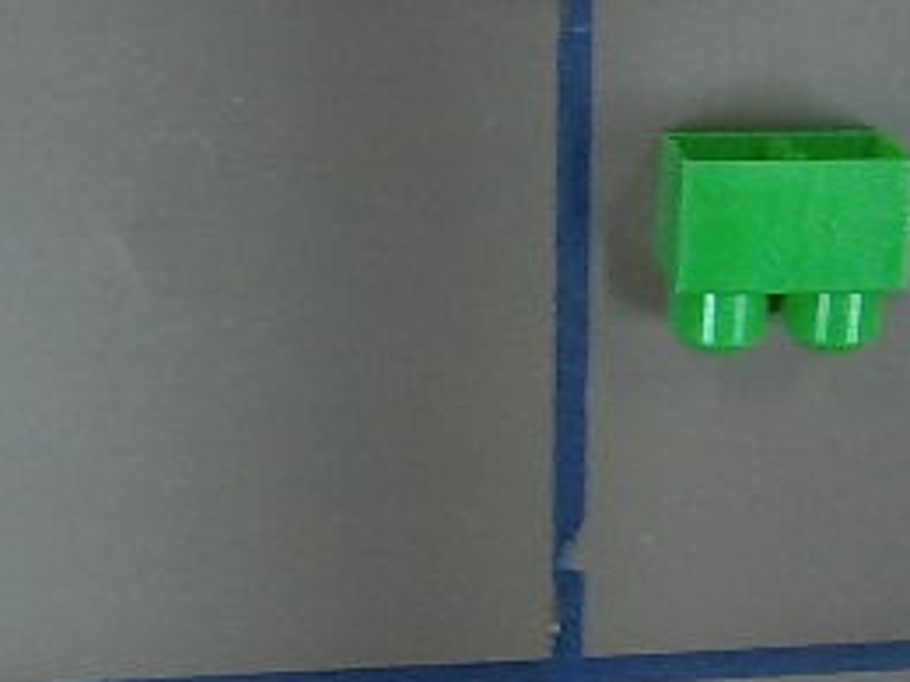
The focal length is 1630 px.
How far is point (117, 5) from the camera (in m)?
0.443
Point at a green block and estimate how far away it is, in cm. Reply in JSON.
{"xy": [775, 222], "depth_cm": 42.9}
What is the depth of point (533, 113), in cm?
45.4
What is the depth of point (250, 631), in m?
0.493
